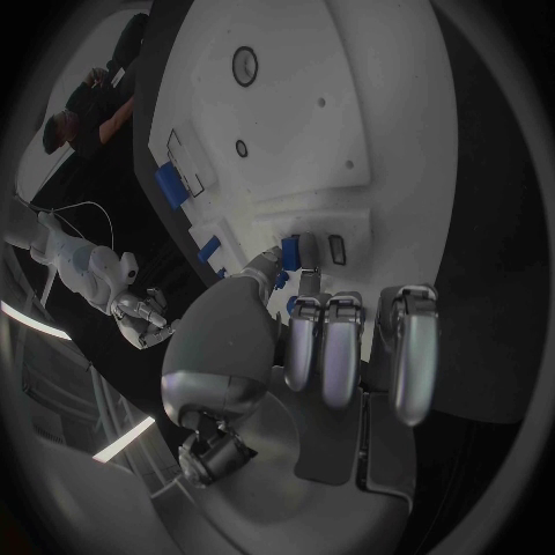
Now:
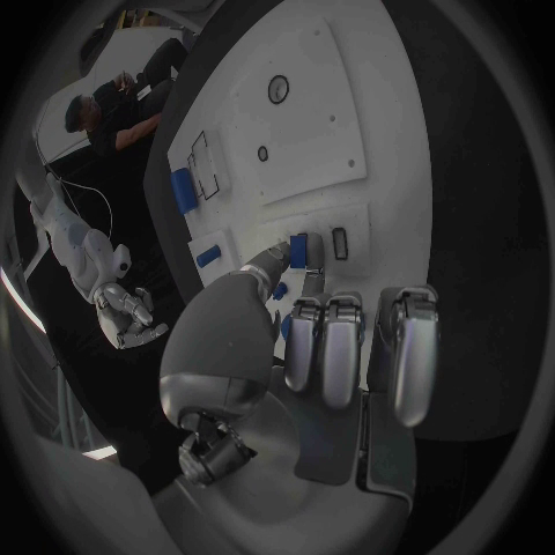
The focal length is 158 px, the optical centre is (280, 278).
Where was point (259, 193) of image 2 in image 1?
[246, 191]
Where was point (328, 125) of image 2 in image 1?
[316, 111]
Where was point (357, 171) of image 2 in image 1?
[358, 177]
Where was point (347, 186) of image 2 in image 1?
[345, 187]
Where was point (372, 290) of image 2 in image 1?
[372, 288]
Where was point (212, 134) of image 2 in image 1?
[184, 128]
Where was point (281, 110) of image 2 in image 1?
[253, 94]
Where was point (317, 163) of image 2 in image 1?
[305, 162]
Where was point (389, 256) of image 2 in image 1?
[392, 264]
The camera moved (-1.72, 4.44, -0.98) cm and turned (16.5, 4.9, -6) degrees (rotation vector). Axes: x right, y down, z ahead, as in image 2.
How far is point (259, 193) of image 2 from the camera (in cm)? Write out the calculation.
Match in image 1: (246, 191)
Lens distortion: too large to triangulate
Depth by eye ~ 15.7 cm
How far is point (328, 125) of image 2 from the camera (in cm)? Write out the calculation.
Match in image 1: (316, 111)
Lens distortion: too large to triangulate
Depth by eye ~ 9.4 cm
